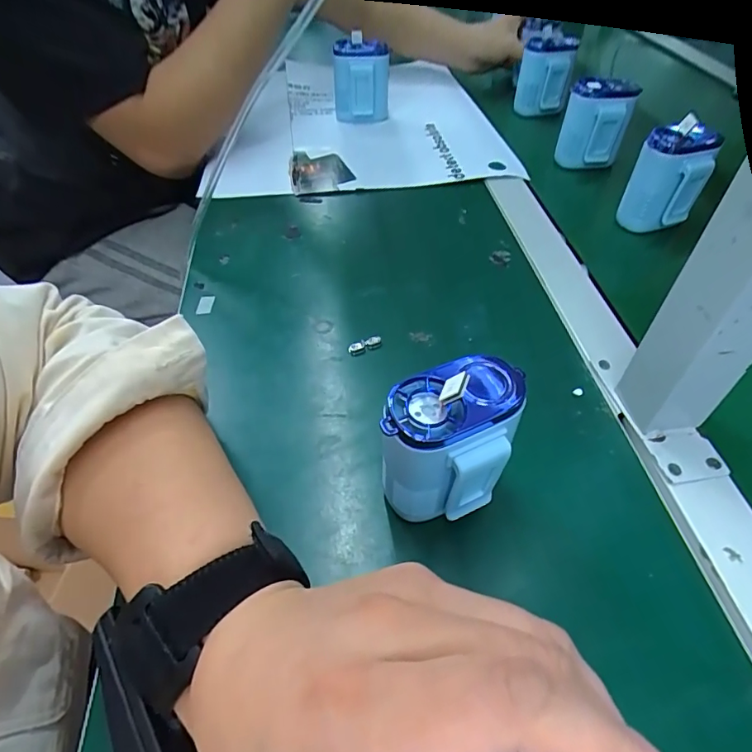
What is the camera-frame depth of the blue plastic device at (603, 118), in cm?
50.6
